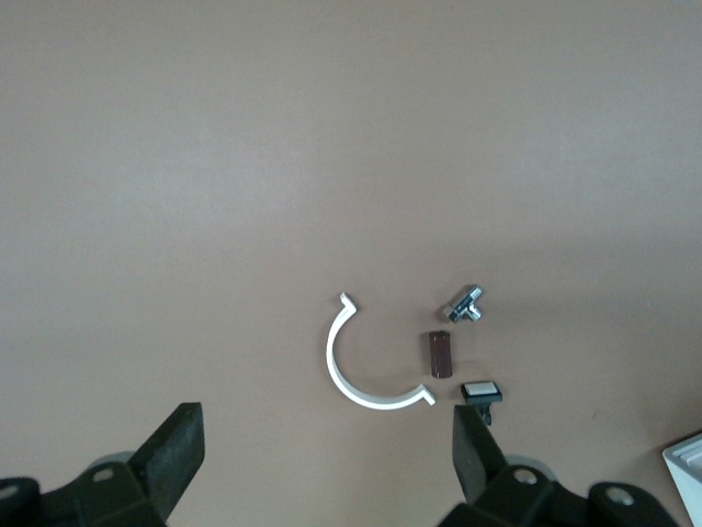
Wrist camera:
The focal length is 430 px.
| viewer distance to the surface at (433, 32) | 21.9 inches |
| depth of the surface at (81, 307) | 23.9 inches |
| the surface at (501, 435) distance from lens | 24.7 inches |
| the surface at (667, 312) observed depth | 23.7 inches |
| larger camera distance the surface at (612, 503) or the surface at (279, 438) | the surface at (279, 438) |
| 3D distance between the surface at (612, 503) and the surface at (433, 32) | 23.2 inches |
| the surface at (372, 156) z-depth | 22.7 inches |
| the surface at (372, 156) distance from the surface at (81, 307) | 18.4 inches |
